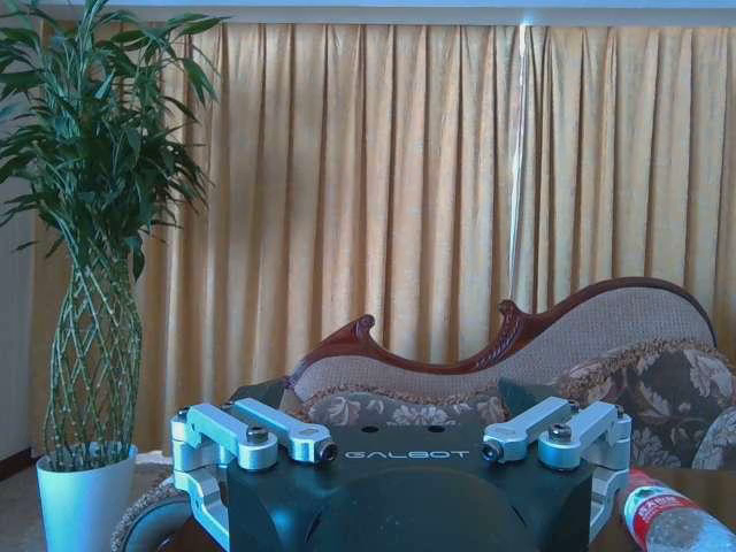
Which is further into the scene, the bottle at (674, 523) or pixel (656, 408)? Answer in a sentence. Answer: Ranking the bottle at (674, 523) and pixel (656, 408) by depth, the farther comes out as pixel (656, 408).
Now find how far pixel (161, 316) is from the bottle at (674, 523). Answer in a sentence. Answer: The real-world distance between the bottle at (674, 523) and pixel (161, 316) is approximately 243.6 cm.
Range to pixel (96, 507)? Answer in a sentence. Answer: Looking through the camera, pixel (96, 507) is about 161.9 cm away.
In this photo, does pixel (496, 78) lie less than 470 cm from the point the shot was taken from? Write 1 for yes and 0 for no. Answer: 1
